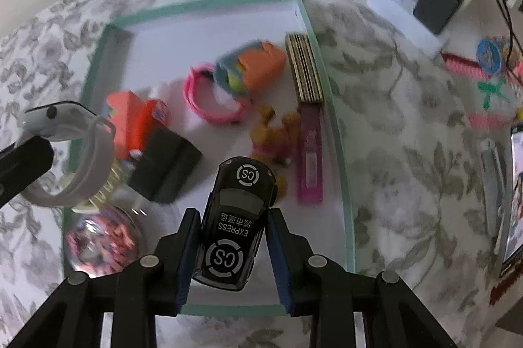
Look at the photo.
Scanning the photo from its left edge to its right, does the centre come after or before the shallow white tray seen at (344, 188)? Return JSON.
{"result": "before"}
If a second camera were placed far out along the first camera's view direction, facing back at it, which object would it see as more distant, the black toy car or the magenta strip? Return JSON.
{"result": "the black toy car"}
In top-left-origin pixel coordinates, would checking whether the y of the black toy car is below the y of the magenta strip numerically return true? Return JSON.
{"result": "no"}
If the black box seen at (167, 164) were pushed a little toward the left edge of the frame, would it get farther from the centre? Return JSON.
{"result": "yes"}
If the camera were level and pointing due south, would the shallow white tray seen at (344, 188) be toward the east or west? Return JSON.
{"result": "west"}
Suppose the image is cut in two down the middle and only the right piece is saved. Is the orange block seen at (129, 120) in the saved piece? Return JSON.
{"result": "no"}
